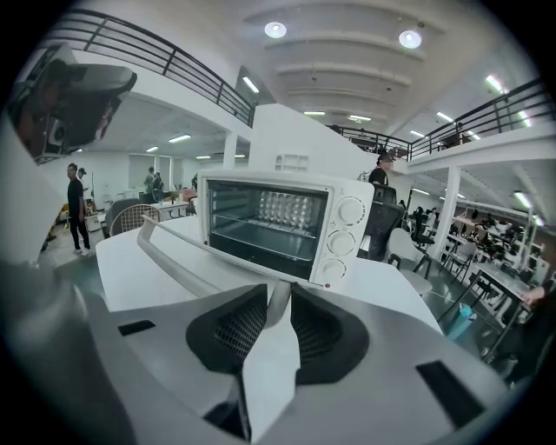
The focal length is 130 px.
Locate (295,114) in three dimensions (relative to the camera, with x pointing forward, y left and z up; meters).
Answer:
(3.164, -0.518, 3.148)

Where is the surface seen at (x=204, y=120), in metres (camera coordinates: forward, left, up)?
(2.191, 1.596, 2.210)

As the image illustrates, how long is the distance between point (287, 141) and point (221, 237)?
152.38 inches

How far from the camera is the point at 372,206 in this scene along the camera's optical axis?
42.24 inches

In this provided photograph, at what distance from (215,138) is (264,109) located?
1982 mm

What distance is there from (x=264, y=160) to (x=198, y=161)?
4.705m

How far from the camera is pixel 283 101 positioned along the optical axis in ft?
16.574

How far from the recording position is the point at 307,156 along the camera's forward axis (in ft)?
11.127

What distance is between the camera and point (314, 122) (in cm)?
313.1

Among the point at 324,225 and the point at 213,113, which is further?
the point at 213,113

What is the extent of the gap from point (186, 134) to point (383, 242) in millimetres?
5448

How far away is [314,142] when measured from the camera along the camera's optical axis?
3.267 m

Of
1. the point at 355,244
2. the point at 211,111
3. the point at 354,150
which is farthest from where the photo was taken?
the point at 354,150

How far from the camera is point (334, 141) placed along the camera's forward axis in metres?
3.152

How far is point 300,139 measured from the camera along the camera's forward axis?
3.323m

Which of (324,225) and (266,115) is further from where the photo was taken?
(266,115)

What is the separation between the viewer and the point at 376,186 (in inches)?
39.10

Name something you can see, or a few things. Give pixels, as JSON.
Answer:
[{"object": "white toaster oven", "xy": [269, 221]}]
